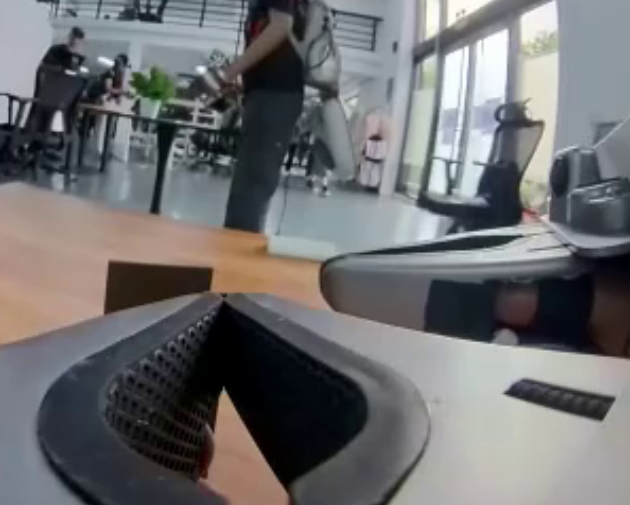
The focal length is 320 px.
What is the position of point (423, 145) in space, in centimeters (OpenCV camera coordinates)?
(178.3, -159.4, 505.1)

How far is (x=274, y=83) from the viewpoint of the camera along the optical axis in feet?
3.675

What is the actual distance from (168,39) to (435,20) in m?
4.795

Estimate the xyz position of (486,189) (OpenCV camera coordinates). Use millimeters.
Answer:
(1099, -332, 2038)

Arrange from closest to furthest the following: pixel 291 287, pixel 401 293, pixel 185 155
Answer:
1. pixel 401 293
2. pixel 291 287
3. pixel 185 155

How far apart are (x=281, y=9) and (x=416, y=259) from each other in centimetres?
125.6

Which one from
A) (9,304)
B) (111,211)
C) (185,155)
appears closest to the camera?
(9,304)

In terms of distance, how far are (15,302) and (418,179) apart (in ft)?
17.789

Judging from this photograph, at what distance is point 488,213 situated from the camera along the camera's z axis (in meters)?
1.832

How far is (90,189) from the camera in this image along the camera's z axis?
2.159 metres

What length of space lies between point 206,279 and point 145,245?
0.446 metres

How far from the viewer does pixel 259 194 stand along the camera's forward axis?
1.228 meters

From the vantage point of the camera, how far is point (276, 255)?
2.459 ft

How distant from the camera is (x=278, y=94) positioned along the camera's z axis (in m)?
1.139

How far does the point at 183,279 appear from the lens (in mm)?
233

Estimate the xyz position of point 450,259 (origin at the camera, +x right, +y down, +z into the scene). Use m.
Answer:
(0.053, 0.005, 0.132)

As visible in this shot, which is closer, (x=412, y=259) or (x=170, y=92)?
(x=412, y=259)

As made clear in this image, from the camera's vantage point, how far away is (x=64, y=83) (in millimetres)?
1661

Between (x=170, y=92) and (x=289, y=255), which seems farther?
(x=170, y=92)

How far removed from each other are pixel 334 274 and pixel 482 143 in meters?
4.237

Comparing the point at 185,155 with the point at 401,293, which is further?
the point at 185,155

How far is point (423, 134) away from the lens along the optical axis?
16.554 feet

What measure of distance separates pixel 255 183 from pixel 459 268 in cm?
114.7
